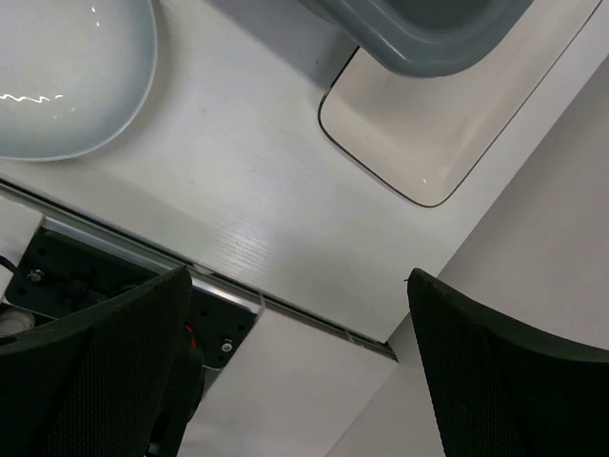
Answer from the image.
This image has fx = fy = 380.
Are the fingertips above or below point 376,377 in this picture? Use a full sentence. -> In the picture, the fingertips are above point 376,377.
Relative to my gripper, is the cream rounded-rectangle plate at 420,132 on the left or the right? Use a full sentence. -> Measured against the claw, the cream rounded-rectangle plate at 420,132 lies right.
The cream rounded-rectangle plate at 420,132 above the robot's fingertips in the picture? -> Yes.
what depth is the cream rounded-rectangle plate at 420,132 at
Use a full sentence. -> The depth at the cream rounded-rectangle plate at 420,132 is 34.7 cm.
